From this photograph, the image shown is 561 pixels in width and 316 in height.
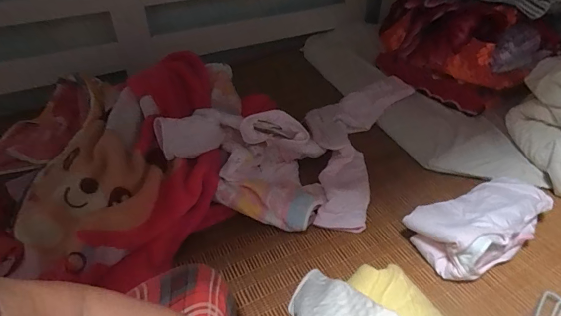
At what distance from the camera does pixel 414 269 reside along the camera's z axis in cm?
67.0

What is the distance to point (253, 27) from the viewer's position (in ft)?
4.273

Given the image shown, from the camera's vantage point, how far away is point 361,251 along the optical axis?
703 millimetres

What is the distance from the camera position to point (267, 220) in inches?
28.28

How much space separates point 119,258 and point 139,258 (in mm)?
32

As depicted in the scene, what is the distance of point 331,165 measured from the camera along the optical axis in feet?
2.709

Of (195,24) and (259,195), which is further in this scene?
(195,24)

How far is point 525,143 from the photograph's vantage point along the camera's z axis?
2.757 feet

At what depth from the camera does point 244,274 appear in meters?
0.667

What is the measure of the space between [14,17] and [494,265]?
4.252 feet

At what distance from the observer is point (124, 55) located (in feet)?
3.681

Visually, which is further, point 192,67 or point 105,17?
point 105,17

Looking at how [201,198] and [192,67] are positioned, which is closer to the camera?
[201,198]

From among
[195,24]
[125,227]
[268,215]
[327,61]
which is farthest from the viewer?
[327,61]

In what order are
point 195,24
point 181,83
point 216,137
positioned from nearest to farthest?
point 216,137, point 181,83, point 195,24

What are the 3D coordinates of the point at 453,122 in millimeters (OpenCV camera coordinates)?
(443, -90, 948)

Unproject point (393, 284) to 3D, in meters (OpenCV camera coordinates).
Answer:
(0.168, 0.188, 0.552)

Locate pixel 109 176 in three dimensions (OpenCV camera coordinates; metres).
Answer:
(-0.313, 0.033, 0.679)

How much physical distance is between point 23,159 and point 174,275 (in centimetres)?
62.8

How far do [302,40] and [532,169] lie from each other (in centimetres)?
84.9

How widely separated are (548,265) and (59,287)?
0.748 meters

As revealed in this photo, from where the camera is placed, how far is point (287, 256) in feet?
2.292

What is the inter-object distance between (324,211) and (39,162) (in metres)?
0.672
